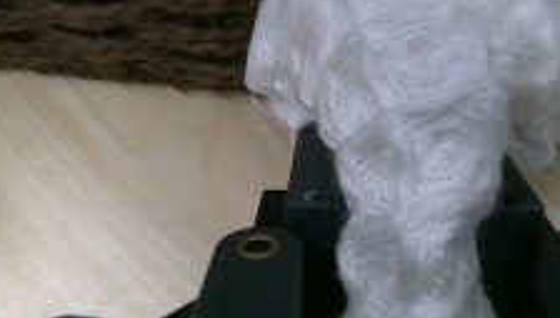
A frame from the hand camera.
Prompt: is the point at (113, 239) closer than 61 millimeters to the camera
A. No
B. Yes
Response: A

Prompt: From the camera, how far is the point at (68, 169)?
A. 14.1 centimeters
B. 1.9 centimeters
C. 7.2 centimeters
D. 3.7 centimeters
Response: A

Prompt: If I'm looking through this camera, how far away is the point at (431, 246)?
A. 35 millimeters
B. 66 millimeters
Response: B

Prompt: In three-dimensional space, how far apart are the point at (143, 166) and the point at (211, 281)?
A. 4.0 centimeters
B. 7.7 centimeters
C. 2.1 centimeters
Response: B

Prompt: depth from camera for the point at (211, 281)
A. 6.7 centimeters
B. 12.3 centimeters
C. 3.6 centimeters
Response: A

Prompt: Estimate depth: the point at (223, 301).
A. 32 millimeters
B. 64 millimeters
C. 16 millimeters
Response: B

